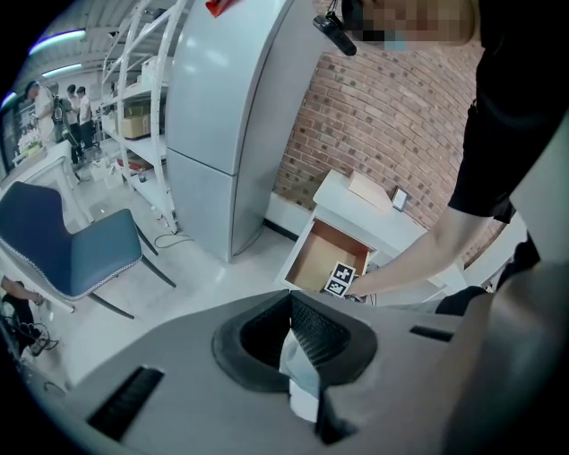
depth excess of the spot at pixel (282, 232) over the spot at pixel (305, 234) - 30.6in.
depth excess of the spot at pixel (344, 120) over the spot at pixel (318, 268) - 3.9in.
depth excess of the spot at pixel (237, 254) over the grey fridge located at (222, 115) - 26.4in.
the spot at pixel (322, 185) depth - 21.6in.
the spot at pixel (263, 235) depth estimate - 49.7in.
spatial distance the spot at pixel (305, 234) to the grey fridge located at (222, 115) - 21.5in.
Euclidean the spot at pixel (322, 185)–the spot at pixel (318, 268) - 14.2in.
